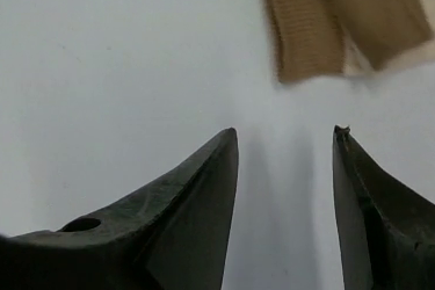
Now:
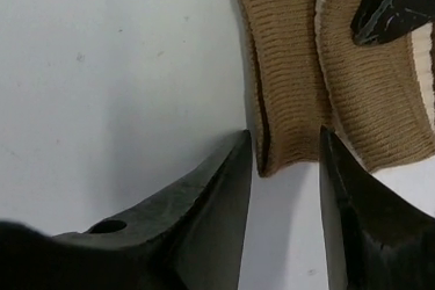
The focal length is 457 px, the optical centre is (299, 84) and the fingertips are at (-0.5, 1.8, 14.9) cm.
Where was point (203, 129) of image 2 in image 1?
[225, 38]
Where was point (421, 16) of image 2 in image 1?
out of view
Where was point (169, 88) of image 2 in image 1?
[193, 2]
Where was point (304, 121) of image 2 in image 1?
[316, 33]
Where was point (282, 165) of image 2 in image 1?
[299, 75]
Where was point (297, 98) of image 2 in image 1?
[306, 11]
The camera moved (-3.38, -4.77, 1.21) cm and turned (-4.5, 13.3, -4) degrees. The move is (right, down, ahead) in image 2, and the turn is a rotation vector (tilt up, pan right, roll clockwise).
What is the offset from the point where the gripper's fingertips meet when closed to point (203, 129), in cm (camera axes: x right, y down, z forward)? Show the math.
Match in image 1: (225, 38)
Lens distortion: small
Corrected for the turn = (225, 38) rotated by (4.5, -13.3, 4) degrees = (113, -13)
Parallax in y = -13 - 129 = -142 px
Pixels from centre = -13 - 84 = -97 px
Depth = (focal length * move down - pixels from centre * move ahead) / parallax = (457 * (-4.77) - (-97) * 1.21) / (-142) = (-2179.89 - (-117.37)) / (-142) = -2062.52 / (-142) = 14.5 cm
Right of the camera = (x - centre x) * depth / focal length = (203 - 299) * 14.5 / 457 = -3.0 cm
Down from the camera = (y - centre y) * depth / focal length = (129 - 84) * 14.5 / 457 = 1.4 cm
Offset = (right, down, depth) - fingertips = (-3.0, 1.4, 14.5) - (-0.5, 1.8, 14.9) = (-2.5, -0.4, -0.4) cm
Between the fingers? maybe
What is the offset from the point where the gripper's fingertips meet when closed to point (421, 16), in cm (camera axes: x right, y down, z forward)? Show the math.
Match in image 1: out of view, so can't triangulate
Depth by eye ≈ 13.7 cm
Right of the camera = (x - centre x) * depth / focal length = (421 - 299) * 13.7 / 457 = 3.7 cm
Down from the camera = (y - centre y) * depth / focal length = (16 - 84) * 13.7 / 457 = -2.0 cm
Offset = (right, down, depth) - fingertips = (3.7, -2.0, 13.7) - (-0.5, 1.8, 14.9) = (4.2, -3.8, -1.2) cm
Between the fingers? no
